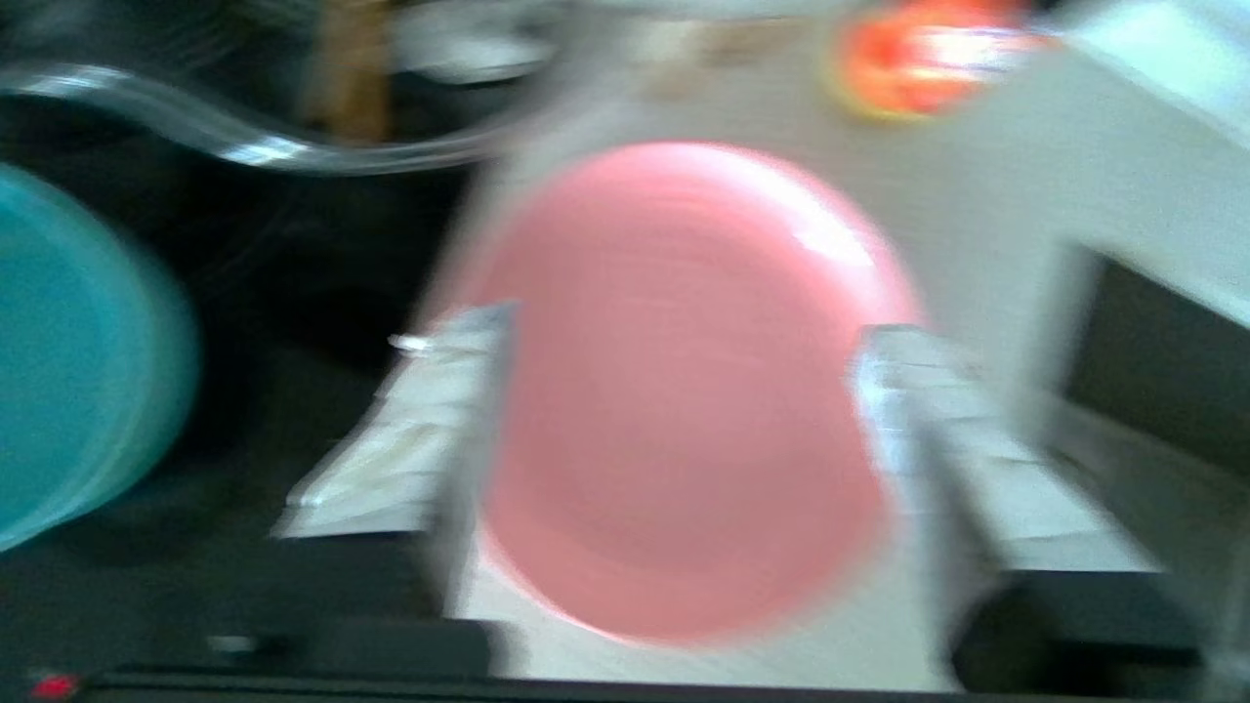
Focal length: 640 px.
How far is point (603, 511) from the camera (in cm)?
24.4
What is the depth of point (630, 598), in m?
0.233
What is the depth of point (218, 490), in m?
0.223
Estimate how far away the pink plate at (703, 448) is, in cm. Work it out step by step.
Actual size ≈ 18.7 cm
Opposite edges: (666, 144), (727, 634)
Size in the image = √((727 − 666)² + (634 − 144)²) = 494 px
Depth = focal length × actual size / size in the image = 640 × 18.7 / 494 = 24.2 cm
